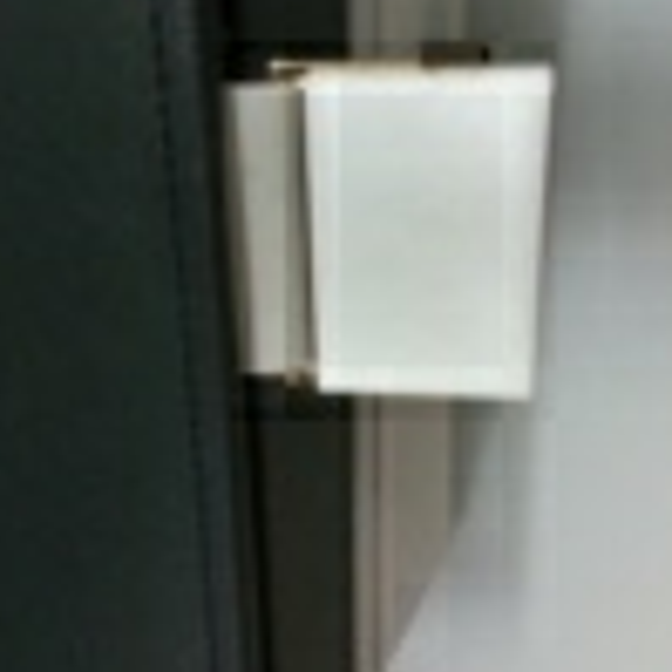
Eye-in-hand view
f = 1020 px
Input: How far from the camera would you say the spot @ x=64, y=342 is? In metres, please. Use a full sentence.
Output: The spot @ x=64, y=342 is at a depth of 0.155 meters.
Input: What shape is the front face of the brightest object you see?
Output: Roughly rectangular
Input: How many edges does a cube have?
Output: Twelve
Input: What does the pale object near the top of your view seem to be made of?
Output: Plastic, or something similar
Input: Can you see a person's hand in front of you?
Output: No
